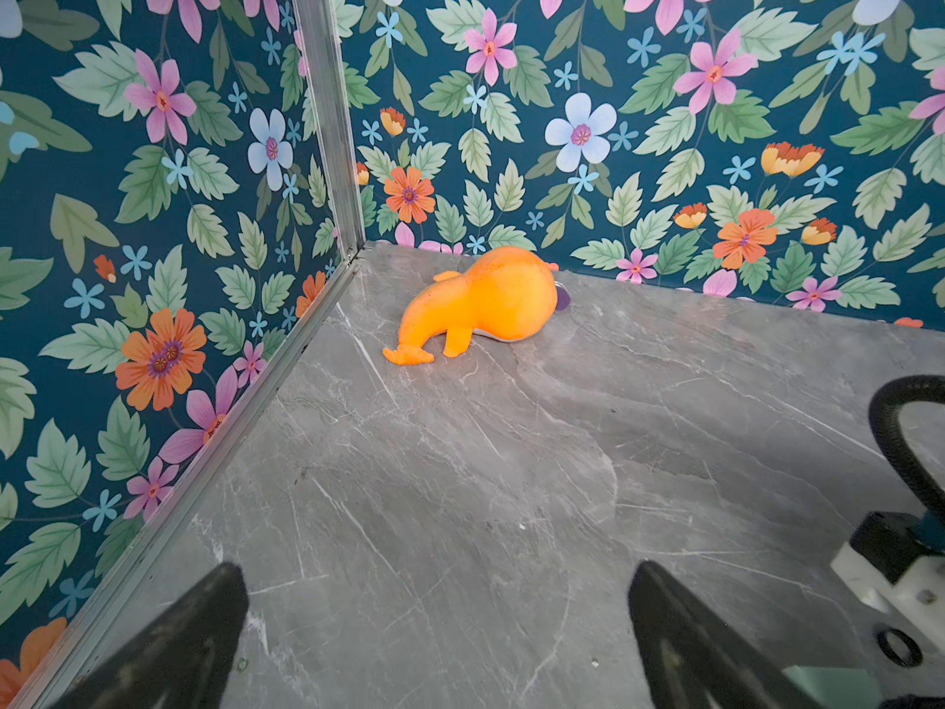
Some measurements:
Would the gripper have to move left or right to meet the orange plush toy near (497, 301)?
Right, no doubt.

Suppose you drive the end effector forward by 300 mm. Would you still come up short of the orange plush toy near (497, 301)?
yes

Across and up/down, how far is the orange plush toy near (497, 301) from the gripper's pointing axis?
The gripper should go 61 mm to the right and 70 mm down.

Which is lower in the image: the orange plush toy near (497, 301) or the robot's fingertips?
The robot's fingertips are lower in the image.

